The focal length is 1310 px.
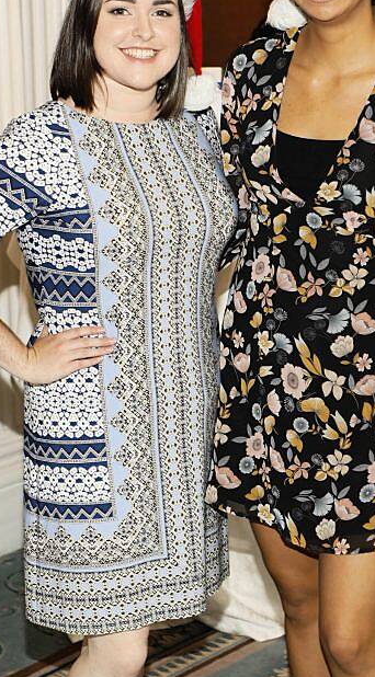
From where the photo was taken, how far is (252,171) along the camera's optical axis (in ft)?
7.87

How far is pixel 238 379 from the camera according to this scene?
2468 millimetres

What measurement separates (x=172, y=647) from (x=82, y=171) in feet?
5.89

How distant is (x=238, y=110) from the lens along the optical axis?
8.14 feet

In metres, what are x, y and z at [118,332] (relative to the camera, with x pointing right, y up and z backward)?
(-0.12, 0.01, -2.36)

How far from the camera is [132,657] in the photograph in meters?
2.49

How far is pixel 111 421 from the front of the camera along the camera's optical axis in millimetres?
2382

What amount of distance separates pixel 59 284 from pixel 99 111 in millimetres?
329

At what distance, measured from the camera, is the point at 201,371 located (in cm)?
246

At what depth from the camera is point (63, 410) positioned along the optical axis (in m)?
2.39

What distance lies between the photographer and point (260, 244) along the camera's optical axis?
240 cm

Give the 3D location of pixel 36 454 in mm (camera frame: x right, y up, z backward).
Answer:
(-280, -215, -2424)

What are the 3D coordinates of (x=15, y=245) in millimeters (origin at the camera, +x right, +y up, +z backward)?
(-495, 267, -3787)

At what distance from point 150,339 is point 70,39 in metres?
0.56

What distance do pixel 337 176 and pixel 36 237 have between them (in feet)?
1.78

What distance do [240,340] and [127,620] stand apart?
22.6 inches

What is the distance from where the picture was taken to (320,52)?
7.77 feet

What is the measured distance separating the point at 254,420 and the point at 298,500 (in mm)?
172
